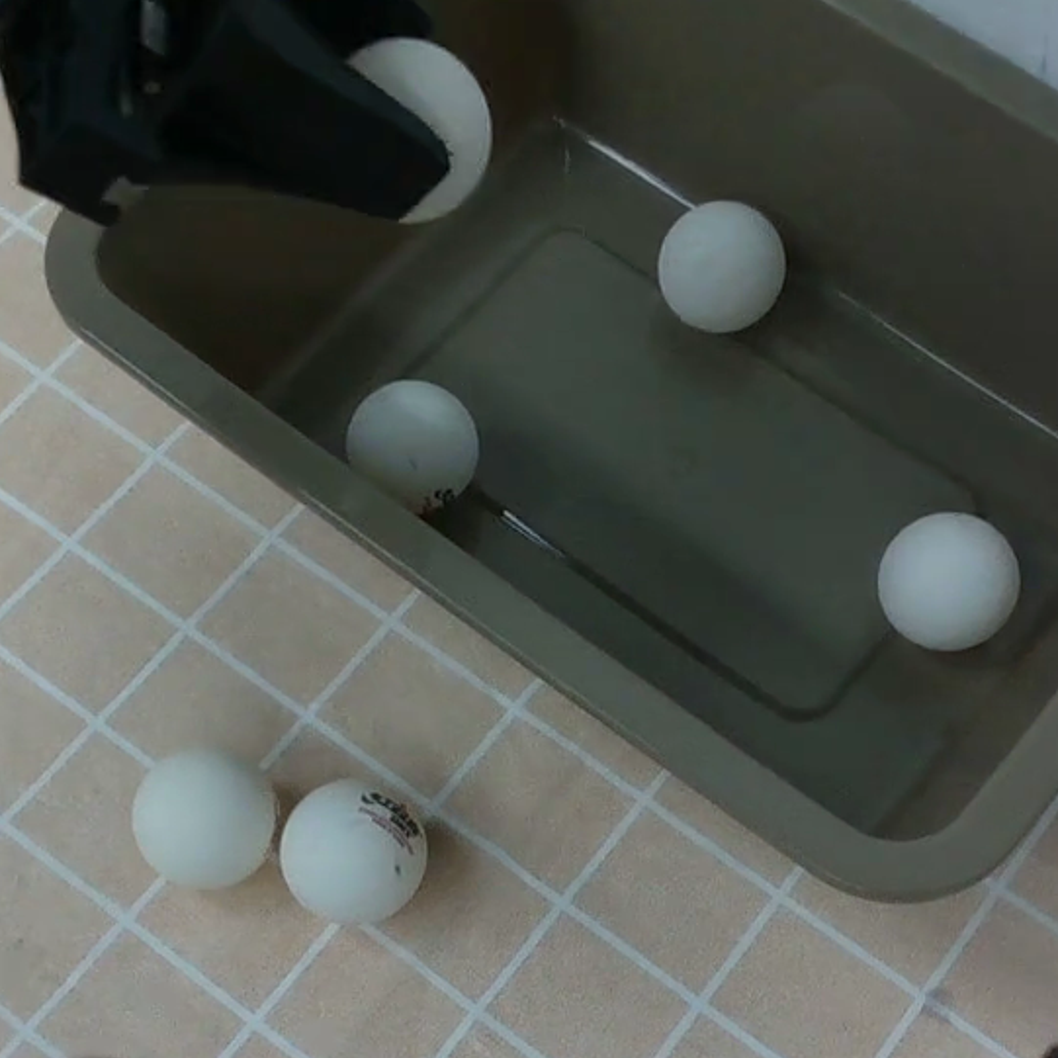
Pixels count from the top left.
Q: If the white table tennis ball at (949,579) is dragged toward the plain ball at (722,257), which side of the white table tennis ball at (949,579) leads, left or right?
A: Left
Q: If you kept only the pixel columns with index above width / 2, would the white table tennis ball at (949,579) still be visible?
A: Yes
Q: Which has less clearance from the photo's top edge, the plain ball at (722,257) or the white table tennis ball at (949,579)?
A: The plain ball
